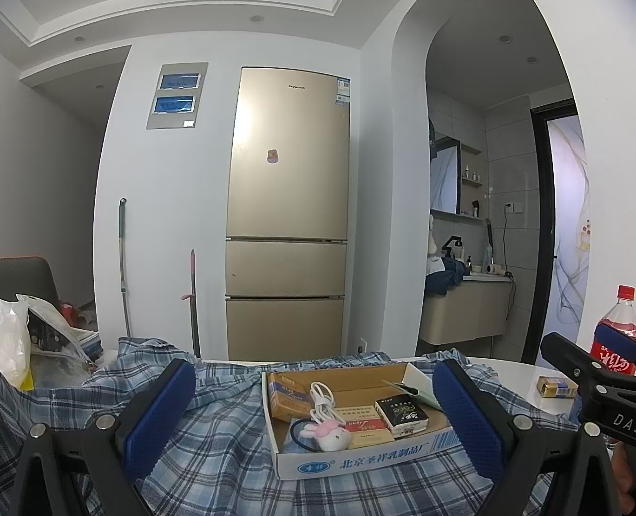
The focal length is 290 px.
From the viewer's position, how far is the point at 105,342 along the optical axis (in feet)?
4.657

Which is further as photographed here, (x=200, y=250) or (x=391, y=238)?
(x=200, y=250)

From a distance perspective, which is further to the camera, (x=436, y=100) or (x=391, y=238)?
(x=436, y=100)

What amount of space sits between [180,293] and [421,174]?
1528mm

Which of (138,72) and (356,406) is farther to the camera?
(138,72)

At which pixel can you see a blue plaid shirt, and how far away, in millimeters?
(232, 503), 166 millimeters

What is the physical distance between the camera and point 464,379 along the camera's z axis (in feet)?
0.272

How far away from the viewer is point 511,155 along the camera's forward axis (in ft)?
5.983

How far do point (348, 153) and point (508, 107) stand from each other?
1.768 metres

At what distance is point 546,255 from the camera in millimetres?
1549

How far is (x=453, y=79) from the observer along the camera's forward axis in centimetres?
171.8

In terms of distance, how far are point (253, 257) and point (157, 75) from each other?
1.486 meters

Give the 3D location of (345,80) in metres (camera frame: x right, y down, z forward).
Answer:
(0.135, -0.875, 1.203)

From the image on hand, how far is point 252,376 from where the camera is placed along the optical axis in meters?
0.421

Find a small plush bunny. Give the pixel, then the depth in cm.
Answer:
(331,436), 23.9 cm

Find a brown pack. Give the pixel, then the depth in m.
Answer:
(285, 394), 0.337 m

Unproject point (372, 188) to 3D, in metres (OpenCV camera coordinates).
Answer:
(0.315, -0.408, 1.608)

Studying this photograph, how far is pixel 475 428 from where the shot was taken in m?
0.065

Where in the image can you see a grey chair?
(20,278)

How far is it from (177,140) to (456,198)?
199.1cm

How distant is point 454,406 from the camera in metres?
0.080

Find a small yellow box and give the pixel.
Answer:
(557, 387)

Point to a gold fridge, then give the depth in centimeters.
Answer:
[287, 211], 118.3 centimeters
